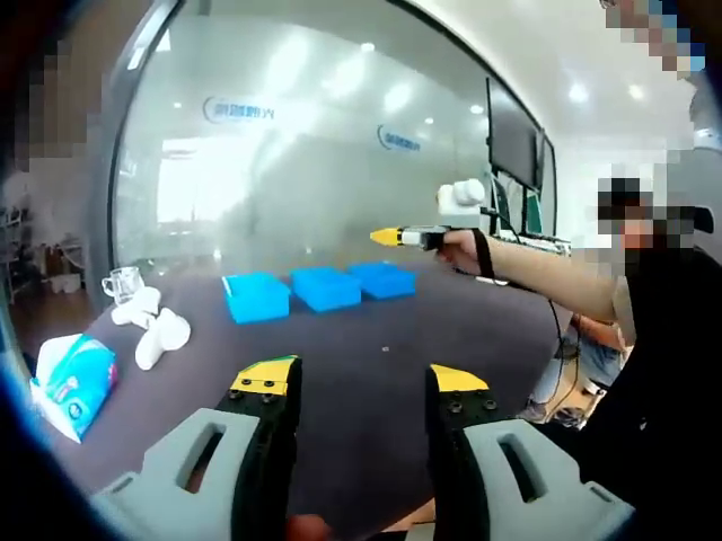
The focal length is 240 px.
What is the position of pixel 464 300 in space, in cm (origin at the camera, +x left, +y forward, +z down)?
(-26.2, 60.9, 9.9)

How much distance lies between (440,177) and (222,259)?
976mm

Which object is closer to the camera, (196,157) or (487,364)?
(487,364)

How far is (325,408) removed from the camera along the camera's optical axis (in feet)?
0.73

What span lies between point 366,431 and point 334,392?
71mm

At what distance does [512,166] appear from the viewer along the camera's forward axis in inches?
31.28

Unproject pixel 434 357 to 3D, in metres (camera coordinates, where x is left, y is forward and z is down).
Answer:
(-0.101, 0.333, 0.142)

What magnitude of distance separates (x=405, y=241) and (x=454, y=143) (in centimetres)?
98.1

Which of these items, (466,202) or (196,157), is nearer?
(466,202)

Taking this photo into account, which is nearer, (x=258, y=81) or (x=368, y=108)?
(x=258, y=81)

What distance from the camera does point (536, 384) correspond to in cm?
23.4

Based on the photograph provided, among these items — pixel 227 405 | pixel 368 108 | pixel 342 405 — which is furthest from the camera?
pixel 368 108

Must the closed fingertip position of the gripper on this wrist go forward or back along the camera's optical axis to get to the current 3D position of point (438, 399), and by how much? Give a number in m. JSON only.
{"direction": "back", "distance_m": 0.045}

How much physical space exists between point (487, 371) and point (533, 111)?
114.03 inches

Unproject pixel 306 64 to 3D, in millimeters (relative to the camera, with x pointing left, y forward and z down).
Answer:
(218, 613, -709)

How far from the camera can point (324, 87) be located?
2.208 ft

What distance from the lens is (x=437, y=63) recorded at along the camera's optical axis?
0.93 meters

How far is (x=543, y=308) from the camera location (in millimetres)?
528

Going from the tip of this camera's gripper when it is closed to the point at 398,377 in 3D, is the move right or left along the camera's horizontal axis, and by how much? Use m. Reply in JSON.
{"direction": "right", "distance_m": 0.043}

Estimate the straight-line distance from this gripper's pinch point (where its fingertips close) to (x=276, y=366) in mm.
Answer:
47

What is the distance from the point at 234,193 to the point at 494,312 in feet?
2.55

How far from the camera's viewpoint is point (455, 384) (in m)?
0.08

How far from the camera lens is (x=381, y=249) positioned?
3.071 ft

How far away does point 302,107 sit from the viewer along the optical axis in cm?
65.5

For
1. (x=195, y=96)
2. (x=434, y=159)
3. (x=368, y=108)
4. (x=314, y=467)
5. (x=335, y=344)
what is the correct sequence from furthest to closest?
(x=434, y=159) → (x=368, y=108) → (x=195, y=96) → (x=335, y=344) → (x=314, y=467)

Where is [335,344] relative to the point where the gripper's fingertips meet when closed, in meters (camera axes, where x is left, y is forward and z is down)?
(0.049, 0.247, 0.080)

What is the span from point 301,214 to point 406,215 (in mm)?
446
